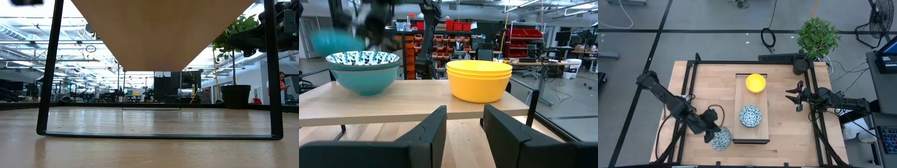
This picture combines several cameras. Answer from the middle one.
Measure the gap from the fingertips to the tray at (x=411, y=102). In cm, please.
16.8 cm
